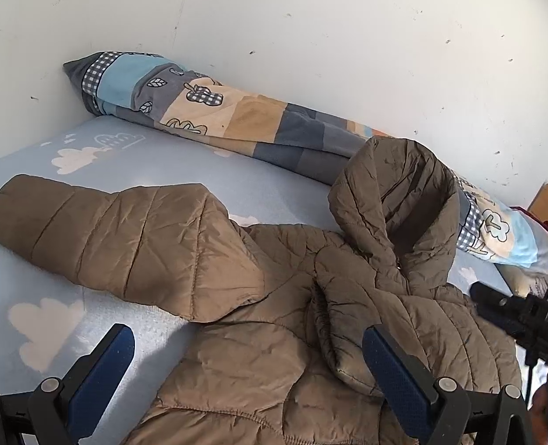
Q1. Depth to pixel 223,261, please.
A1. 26.9 centimetres

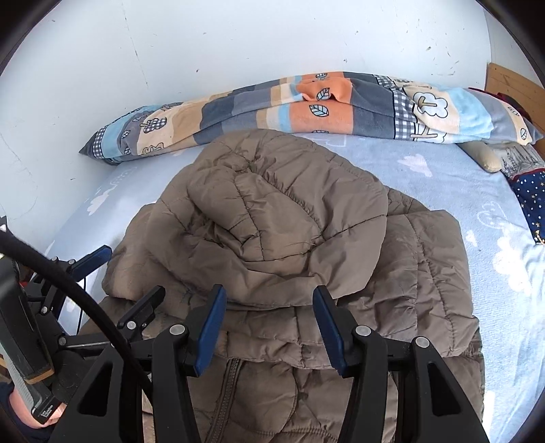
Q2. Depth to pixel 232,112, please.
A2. 53.6 centimetres

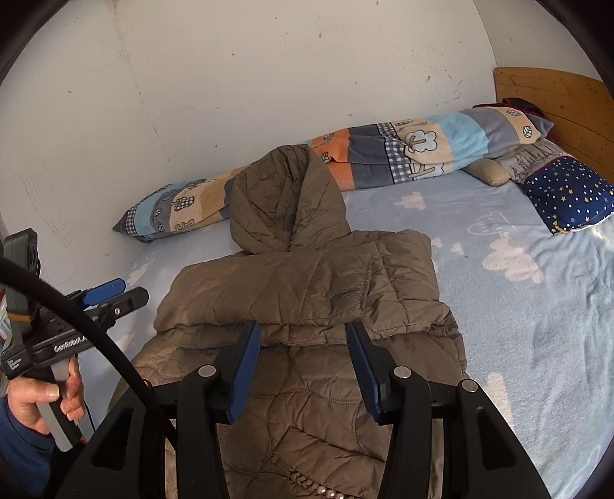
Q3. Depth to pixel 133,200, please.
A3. 97.5 centimetres

